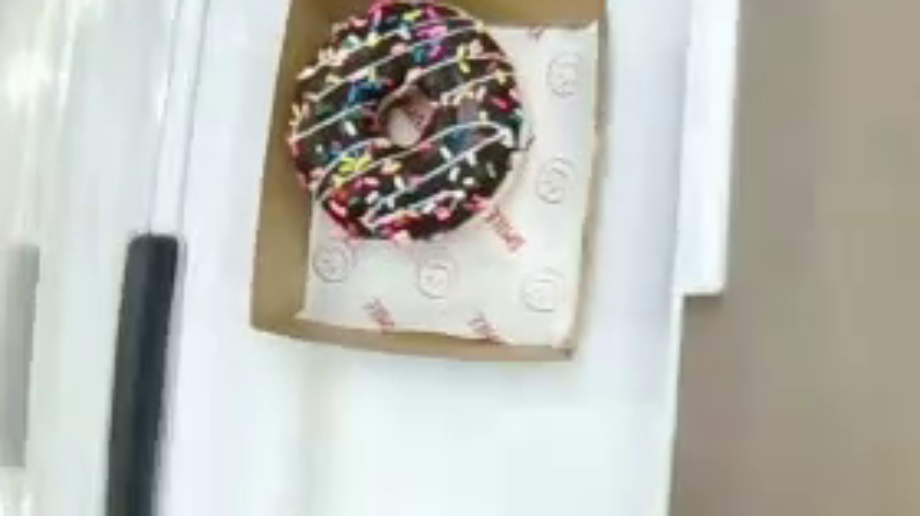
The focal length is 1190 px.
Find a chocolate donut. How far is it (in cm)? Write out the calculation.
Location: (425, 60)
Edge pixels: (407, 1), (407, 238)
Span in the image = 238 - 1 = 237 px
Actual span ≈ 9.1 cm
Depth = focal length * actual span / span in the image = 1190 * 9.1 / 237 = 45.7 cm
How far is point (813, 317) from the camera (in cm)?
45.9
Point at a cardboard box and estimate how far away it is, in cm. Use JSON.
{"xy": [507, 4], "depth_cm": 46.4}
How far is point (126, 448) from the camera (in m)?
0.28
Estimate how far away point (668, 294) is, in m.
0.45
